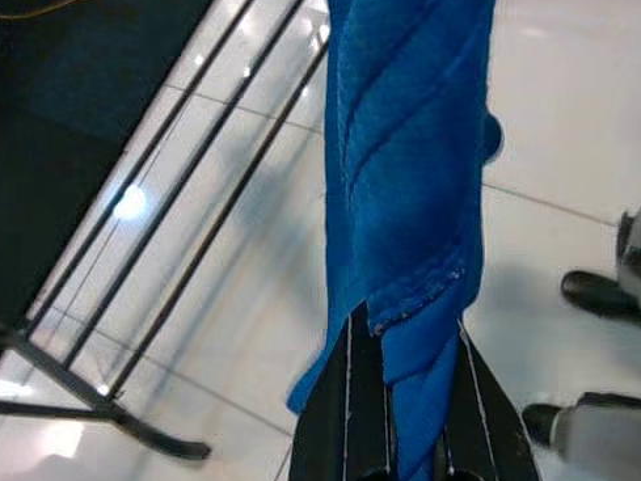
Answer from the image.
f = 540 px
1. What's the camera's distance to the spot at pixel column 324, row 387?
7.5 cm
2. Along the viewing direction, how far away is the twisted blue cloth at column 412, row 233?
7.2 cm
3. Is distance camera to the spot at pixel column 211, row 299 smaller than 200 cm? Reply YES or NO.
YES
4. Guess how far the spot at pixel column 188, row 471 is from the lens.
86.3 cm
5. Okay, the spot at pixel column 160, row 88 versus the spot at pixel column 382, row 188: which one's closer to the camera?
The spot at pixel column 382, row 188
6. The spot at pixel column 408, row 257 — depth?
7.3 cm
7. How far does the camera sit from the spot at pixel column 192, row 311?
93.8 cm
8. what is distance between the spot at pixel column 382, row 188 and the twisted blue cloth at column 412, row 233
0.7 cm
